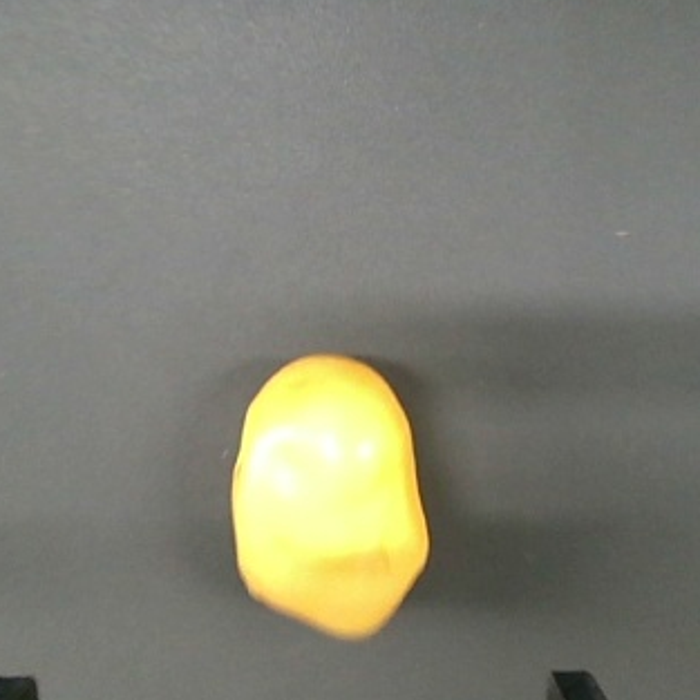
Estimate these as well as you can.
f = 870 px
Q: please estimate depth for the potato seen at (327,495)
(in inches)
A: Around 10.4 inches.
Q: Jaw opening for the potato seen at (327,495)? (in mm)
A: Somewhere near 60 millimeters.
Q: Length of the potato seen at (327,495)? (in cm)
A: Probably 9.2 centimeters.
